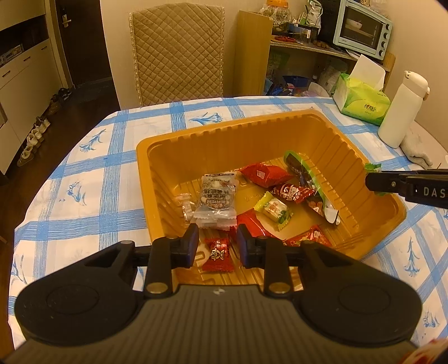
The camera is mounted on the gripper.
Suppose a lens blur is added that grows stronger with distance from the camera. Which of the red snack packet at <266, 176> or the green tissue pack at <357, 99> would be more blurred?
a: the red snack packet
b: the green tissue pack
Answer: b: the green tissue pack
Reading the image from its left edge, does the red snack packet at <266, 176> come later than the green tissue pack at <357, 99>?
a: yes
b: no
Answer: b: no
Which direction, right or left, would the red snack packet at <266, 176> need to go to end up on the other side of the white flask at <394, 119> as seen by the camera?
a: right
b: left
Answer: a: right
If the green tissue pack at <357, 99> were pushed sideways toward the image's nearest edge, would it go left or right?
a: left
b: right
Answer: b: right
